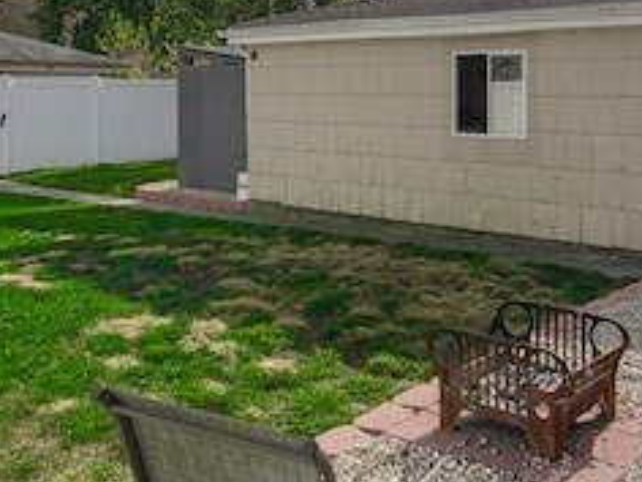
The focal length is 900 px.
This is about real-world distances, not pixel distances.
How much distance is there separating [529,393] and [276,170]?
8.37 metres

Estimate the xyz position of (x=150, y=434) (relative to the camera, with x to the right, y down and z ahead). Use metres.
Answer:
(-0.37, 0.43, 2.28)

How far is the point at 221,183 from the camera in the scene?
1297 centimetres

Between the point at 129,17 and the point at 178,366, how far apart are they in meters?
31.1

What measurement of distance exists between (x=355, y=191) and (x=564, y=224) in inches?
116

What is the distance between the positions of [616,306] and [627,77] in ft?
9.23

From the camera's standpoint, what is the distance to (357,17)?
1030 cm

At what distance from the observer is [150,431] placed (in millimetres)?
2271

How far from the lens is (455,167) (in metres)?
9.59

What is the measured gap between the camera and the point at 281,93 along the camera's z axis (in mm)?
11571

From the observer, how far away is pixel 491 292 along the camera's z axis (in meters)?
6.87

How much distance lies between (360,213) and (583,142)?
319 cm

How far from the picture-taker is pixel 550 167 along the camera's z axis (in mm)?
8715

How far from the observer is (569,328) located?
17.6 feet

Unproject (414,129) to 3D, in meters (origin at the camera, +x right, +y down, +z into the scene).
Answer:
(1.04, -1.23, 9.95)

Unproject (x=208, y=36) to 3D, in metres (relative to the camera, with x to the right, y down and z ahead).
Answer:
(-3.24, -6.07, 27.41)

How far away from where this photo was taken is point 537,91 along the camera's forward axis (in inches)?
342

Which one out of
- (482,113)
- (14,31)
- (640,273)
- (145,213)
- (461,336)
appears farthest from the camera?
(14,31)

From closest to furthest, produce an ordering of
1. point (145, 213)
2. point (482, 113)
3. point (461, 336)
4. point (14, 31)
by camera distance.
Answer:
point (461, 336) < point (482, 113) < point (145, 213) < point (14, 31)

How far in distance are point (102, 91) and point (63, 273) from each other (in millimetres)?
10620

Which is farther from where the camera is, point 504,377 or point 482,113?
point 482,113

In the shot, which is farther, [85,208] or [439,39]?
[85,208]

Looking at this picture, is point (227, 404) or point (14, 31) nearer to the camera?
point (227, 404)
